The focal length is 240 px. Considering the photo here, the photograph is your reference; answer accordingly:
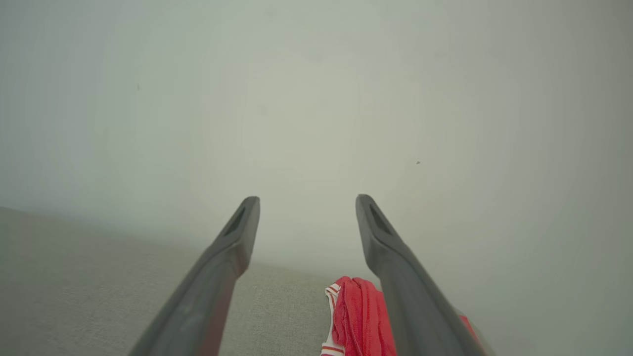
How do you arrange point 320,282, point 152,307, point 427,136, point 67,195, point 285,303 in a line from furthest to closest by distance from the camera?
point 67,195, point 427,136, point 320,282, point 285,303, point 152,307

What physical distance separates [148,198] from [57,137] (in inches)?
9.47

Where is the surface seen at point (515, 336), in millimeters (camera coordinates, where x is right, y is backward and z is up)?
(504, -587, -362)

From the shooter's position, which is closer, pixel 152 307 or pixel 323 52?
pixel 152 307

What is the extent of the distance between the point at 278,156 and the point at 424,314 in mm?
457

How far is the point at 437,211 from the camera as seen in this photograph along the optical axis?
1.657 ft

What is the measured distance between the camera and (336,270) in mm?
564

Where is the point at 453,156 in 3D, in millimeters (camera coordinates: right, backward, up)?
(268, -470, 75)

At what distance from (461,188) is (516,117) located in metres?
0.16

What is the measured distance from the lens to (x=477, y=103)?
438 millimetres

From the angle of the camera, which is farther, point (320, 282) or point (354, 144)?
point (354, 144)

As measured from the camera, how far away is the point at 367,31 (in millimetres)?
418

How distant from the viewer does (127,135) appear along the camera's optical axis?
0.50 metres

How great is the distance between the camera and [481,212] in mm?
499

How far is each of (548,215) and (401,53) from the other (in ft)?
1.48

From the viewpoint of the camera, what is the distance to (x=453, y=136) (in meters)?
0.46

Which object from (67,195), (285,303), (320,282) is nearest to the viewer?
(285,303)

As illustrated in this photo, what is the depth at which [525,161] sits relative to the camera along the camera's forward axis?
0.46m

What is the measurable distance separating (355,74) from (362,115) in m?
0.07

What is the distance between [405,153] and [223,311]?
0.47m

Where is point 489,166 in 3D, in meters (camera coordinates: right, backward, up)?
(0.341, -0.470, 0.056)

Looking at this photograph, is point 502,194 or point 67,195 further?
point 67,195

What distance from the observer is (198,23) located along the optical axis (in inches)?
16.93
